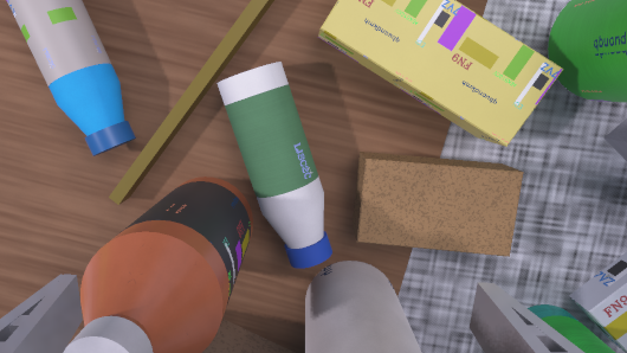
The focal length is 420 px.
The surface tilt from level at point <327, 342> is 90°.
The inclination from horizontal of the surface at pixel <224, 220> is 90°.
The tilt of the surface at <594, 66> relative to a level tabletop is 90°.
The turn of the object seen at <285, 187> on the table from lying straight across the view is 72°.
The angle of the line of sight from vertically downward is 12°.
